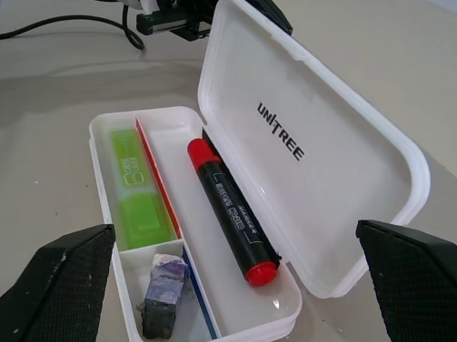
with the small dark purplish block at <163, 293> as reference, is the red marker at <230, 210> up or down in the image up
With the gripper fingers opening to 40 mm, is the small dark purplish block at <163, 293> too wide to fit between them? no
